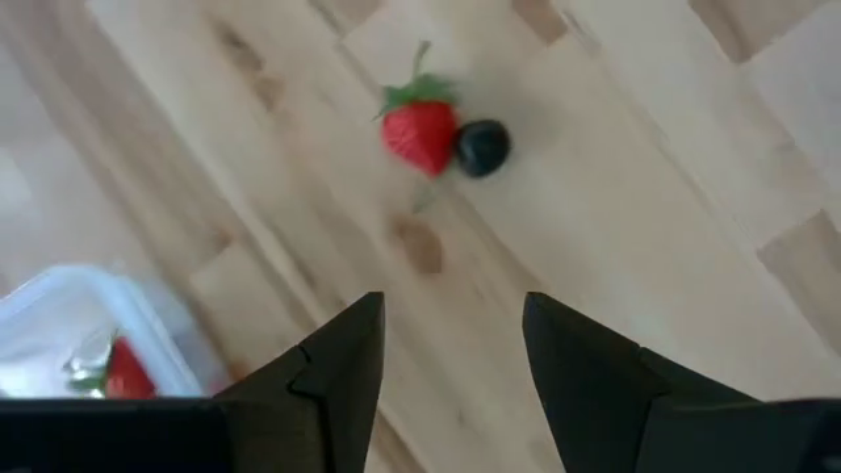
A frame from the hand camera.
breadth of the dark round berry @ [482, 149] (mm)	23
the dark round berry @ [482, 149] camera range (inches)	6.9
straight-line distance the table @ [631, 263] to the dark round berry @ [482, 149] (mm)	86
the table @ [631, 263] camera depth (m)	0.192
